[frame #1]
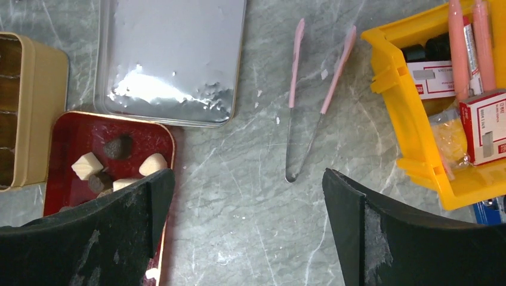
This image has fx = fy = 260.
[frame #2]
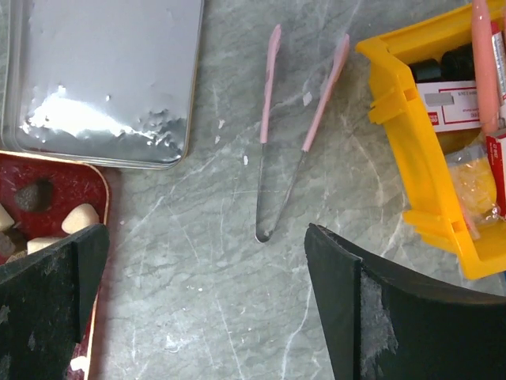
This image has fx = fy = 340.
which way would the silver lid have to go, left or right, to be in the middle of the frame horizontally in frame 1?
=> right
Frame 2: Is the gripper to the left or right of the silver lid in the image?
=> right
